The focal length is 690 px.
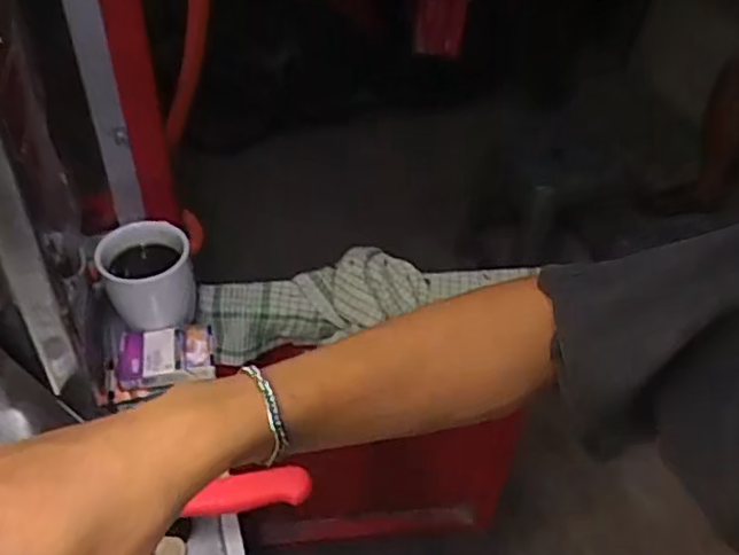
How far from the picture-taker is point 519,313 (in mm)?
385

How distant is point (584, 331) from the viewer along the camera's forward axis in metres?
0.361

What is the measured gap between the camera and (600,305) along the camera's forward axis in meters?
0.367

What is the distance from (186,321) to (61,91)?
0.247 m

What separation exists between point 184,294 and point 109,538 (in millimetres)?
404

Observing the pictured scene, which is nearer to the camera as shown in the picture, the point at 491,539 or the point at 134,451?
the point at 134,451

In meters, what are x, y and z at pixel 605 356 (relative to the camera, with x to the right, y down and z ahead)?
(0.119, 0.040, 0.345)

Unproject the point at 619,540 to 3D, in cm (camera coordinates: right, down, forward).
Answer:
(49.5, 52.2, 136.0)

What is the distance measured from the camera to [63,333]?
490 mm

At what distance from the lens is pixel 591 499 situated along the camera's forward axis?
136.1cm

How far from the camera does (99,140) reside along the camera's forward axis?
0.683 meters

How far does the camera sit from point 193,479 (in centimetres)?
28.3

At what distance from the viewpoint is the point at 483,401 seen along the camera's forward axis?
1.232ft

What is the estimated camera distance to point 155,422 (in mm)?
289

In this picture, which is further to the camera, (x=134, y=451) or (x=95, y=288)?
(x=95, y=288)

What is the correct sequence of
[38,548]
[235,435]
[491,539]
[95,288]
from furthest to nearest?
[491,539]
[95,288]
[235,435]
[38,548]

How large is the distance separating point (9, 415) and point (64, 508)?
0.438 m

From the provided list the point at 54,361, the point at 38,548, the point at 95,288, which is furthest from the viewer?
the point at 95,288

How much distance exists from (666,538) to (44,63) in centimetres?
133.1

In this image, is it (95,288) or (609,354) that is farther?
(95,288)

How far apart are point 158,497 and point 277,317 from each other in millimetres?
515

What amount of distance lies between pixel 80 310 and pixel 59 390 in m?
0.064

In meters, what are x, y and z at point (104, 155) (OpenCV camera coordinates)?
(-0.267, -0.124, 0.694)
